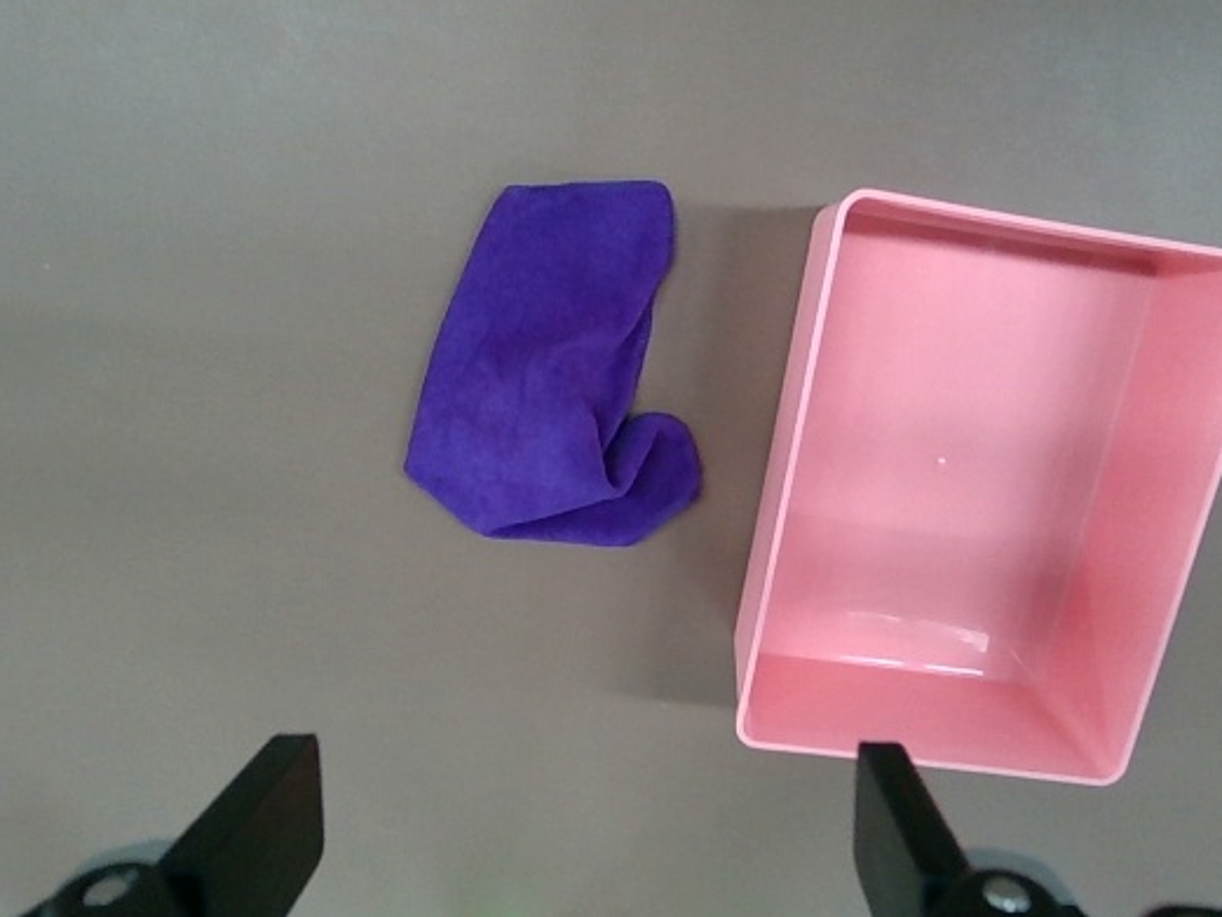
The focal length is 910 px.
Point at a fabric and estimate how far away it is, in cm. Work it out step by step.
Pixel: (524, 446)
Edge pixels: (540, 185), (555, 541)
Span in the image = √((555 - 540)² + (541 - 185)²) = 356 px
Real span ≈ 22.5 cm
Distance from the camera = focal length × real span / span in the image = 910 × 22.5 / 356 = 57.5 cm
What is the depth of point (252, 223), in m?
0.55
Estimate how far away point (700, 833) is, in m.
0.67
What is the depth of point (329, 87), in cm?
52.7
